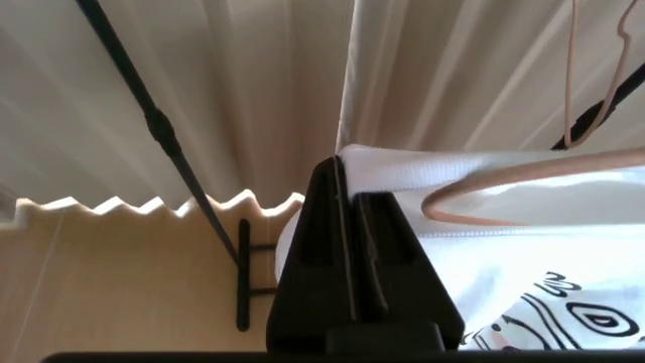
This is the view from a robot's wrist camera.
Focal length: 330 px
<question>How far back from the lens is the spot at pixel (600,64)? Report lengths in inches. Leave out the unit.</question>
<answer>32.4</answer>
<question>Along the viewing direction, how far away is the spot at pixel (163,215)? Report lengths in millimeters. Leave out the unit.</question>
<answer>1368</answer>
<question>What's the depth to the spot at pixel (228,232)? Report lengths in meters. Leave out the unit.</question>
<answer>1.324</answer>
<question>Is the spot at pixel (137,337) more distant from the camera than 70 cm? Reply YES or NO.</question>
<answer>YES</answer>
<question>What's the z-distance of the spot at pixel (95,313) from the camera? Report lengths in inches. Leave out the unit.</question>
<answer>45.5</answer>
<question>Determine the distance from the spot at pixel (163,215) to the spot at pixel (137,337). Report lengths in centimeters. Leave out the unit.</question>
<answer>46.6</answer>
